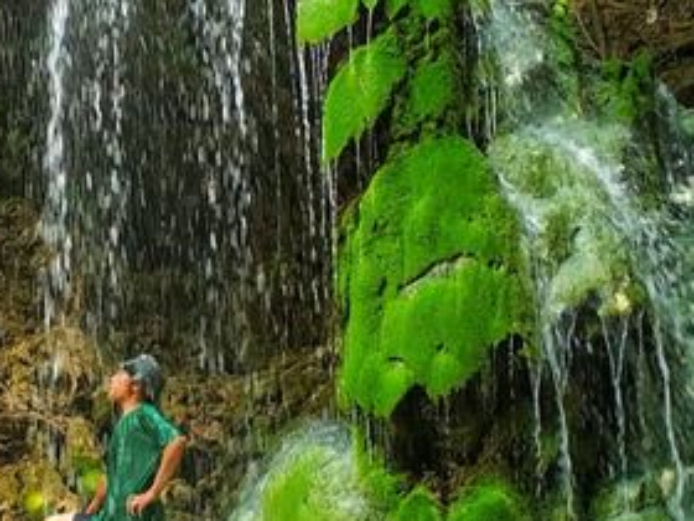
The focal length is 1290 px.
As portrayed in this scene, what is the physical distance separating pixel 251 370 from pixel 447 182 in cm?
198

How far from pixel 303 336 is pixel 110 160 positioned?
186 cm

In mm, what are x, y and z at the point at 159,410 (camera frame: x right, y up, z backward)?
(-1125, -901, -7653)

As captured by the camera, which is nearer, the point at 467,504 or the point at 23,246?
the point at 467,504

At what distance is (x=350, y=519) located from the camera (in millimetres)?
6621

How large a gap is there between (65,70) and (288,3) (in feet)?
5.71

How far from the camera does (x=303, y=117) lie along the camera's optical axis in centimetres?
804

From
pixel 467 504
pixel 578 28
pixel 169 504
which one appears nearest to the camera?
pixel 467 504

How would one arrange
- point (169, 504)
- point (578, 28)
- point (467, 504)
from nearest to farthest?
point (467, 504) < point (169, 504) < point (578, 28)

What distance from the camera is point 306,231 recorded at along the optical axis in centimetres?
823

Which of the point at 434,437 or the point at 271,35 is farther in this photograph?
the point at 271,35

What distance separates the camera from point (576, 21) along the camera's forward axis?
36.5ft

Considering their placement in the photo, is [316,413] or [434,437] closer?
[434,437]

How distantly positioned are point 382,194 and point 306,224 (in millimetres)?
1080

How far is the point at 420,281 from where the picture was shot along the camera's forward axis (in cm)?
692

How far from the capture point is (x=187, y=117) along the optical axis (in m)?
8.56

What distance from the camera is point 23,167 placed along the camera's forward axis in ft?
28.7

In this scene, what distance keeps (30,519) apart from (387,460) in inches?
96.4

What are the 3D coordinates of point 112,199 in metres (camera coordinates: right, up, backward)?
(-1.60, 0.42, -8.69)

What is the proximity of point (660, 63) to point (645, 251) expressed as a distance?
2946 mm

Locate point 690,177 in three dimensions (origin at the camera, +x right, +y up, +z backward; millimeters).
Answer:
(2484, 609, -9848)

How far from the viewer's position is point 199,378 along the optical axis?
27.5 feet

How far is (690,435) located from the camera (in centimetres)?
751
